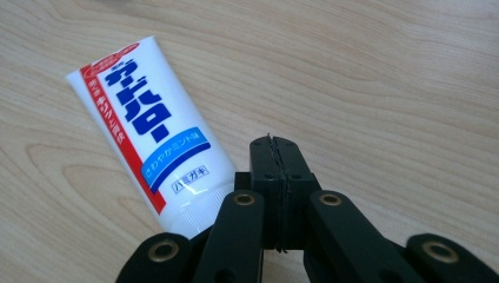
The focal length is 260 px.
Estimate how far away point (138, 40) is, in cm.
18.1
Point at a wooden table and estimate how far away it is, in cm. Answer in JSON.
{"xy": [383, 76], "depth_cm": 16.5}
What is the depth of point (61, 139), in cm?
15.0
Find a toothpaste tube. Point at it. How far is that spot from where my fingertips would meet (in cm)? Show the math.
Where the fingertips would meet: pixel (269, 156), depth: about 11.2 cm
Toothpaste tube: pixel (150, 138), depth: about 13.2 cm
Forward = object depth - fingertip depth = 13.2 - 11.2 = 2.0 cm
Right of the fingertips: about -6.0 cm
Down from the fingertips: about -0.8 cm
Distance = sqrt(forward^2 + right^2 + down^2) = sqrt(2.0^2 + (-6.0)^2 + (-0.8)^2) = 6.4 cm
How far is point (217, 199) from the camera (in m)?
0.101
